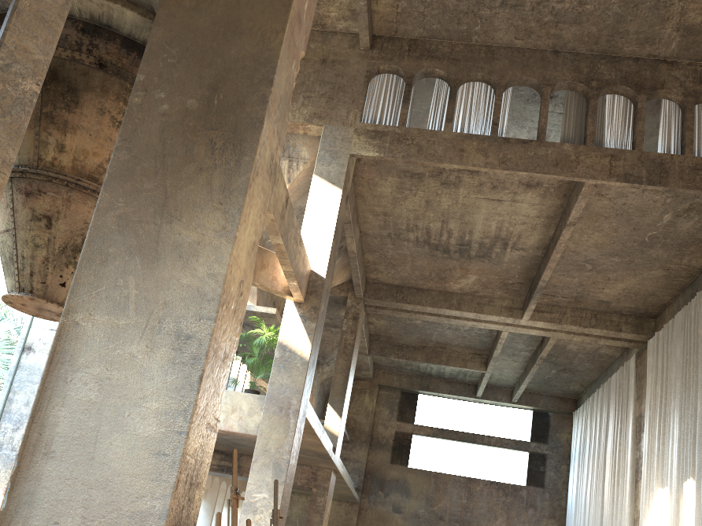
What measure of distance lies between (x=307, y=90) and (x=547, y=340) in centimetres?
1121

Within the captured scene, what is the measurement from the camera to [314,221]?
12820 mm

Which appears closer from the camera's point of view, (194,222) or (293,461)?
(194,222)

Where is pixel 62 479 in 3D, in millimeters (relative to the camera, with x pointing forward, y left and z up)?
(4305, 1854, -1383)

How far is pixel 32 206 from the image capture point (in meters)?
7.61

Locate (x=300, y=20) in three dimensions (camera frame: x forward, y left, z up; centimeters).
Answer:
(609, 42, 201)

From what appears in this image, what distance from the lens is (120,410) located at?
4472mm

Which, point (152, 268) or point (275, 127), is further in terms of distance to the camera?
point (275, 127)

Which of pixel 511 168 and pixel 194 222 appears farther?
pixel 511 168

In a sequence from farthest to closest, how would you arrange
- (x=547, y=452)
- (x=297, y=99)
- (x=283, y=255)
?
(x=547, y=452) → (x=297, y=99) → (x=283, y=255)

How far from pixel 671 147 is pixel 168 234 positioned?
11.2 m

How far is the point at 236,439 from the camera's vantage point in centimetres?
1602

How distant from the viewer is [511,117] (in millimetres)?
19328

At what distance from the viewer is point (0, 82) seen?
4.77 m

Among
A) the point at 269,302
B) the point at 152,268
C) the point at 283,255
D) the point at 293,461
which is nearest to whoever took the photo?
the point at 152,268

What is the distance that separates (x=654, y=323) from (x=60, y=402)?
58.5 ft

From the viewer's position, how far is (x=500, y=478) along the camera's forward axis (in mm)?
53074

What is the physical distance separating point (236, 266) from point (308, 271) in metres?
7.15

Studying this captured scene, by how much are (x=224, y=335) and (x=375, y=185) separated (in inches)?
423

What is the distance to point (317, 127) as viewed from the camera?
1382 cm

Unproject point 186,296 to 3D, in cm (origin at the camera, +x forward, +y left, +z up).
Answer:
(479, 114, -23)

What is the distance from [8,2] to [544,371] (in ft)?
70.2

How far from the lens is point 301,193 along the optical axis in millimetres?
14864
